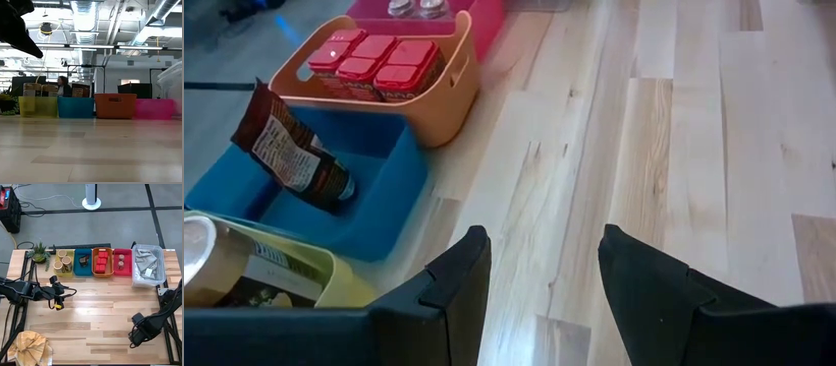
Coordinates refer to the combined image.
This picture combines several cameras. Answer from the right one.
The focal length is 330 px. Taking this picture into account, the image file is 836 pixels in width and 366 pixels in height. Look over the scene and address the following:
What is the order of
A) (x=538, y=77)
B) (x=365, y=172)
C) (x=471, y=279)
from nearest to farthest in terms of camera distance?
(x=471, y=279) → (x=365, y=172) → (x=538, y=77)

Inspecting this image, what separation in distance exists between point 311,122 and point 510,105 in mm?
215

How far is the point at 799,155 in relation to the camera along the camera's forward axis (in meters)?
0.271

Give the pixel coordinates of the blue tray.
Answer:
[387, 220]

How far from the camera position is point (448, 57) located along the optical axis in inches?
15.44

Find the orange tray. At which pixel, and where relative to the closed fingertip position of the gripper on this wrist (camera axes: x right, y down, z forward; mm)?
(451, 87), offset (-71, -119, 220)

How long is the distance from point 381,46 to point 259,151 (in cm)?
15.0

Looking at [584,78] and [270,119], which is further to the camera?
[584,78]

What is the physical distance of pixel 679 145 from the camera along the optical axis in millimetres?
300

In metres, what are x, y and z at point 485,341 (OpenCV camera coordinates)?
(-0.020, 0.115, 0.243)

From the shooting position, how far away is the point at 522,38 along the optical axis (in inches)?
17.20

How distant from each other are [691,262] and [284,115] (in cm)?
35.4

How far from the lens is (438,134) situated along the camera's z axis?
343 millimetres

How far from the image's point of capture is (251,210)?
341 millimetres

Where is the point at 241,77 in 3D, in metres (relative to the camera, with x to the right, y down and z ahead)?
(-1.938, -0.782, 2.325)

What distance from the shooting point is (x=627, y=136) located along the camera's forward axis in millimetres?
317

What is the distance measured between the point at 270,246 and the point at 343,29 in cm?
26.2

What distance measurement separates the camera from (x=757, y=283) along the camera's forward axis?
22.7 centimetres

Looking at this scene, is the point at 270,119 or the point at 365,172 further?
the point at 365,172
